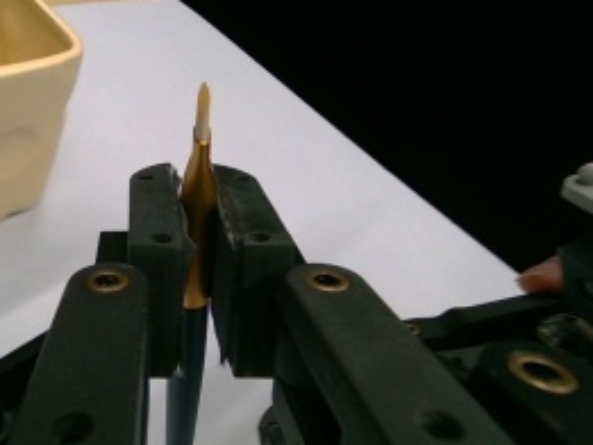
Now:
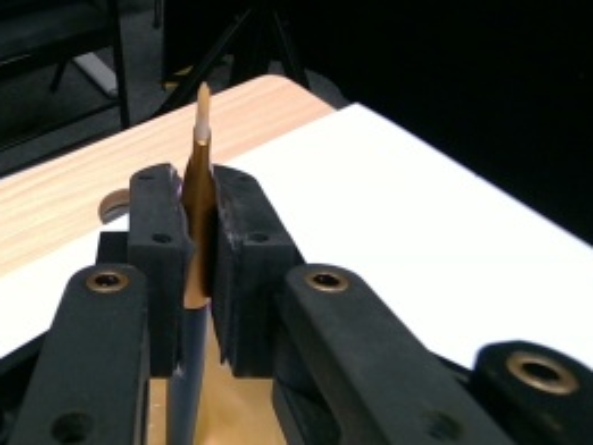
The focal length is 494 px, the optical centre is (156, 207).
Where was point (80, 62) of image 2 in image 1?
out of view
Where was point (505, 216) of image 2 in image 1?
[268, 87]
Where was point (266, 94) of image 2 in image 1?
out of view
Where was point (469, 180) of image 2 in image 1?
[248, 61]
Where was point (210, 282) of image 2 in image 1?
on the gripper
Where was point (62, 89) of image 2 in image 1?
out of view
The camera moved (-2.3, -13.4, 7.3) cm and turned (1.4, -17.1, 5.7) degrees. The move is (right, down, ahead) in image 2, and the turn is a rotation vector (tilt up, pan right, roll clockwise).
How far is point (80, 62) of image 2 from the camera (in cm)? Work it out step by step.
Match in image 1: out of view, so can't triangulate
Depth ≈ 154.2 cm
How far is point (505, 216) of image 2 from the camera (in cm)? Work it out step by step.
Match in image 1: (268, 87)
Lens distortion: small
Without the rotation = (268, 87) rotated by (-1.4, 17.1, -5.7) degrees = (424, 67)
Disparity in y = 67 − 216 = -149 px
Pixels from centre = 67 − 207 = -140 px
Depth = (focal length × move down − pixels from centre × move ahead) / disparity = (494 × (-13.4) − (-140) × 7.3) / (-149) = (-6619.6 − (-1022)) / (-149) = -5597.6 / (-149) = 37.6 cm
